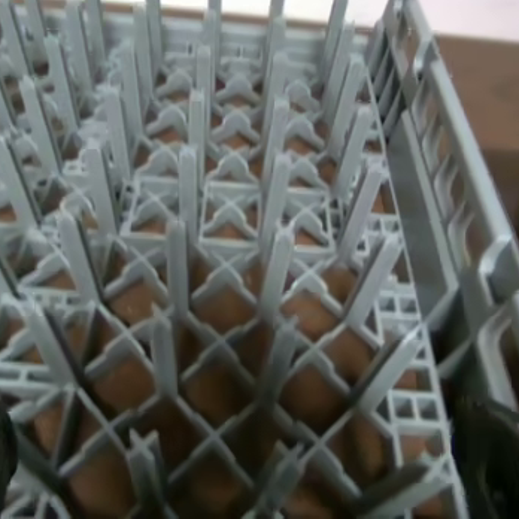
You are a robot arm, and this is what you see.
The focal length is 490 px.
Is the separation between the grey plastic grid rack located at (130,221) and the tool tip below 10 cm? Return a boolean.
false
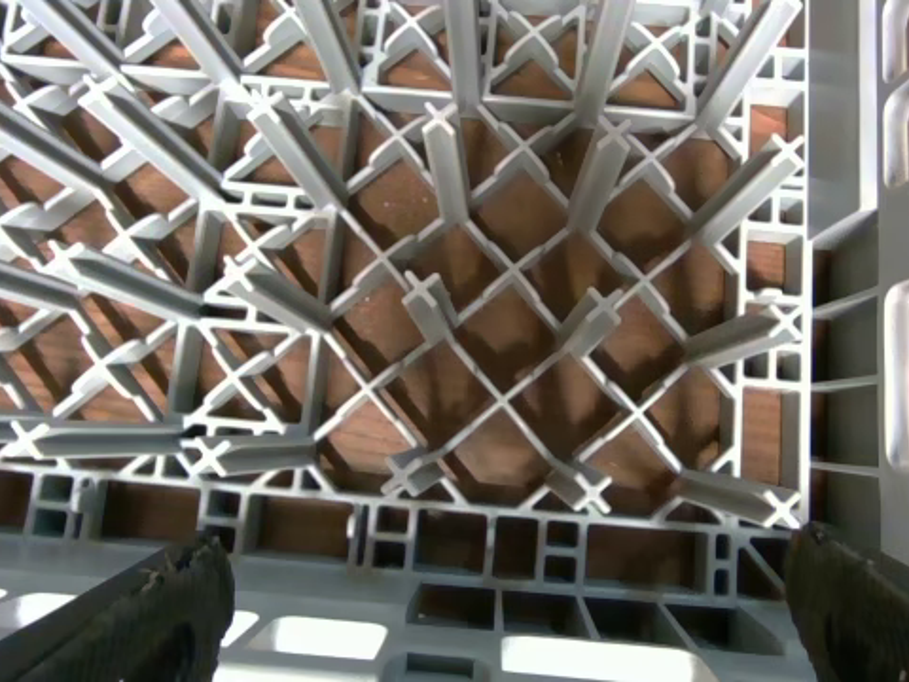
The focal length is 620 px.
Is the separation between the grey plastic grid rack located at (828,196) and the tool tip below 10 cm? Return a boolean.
false
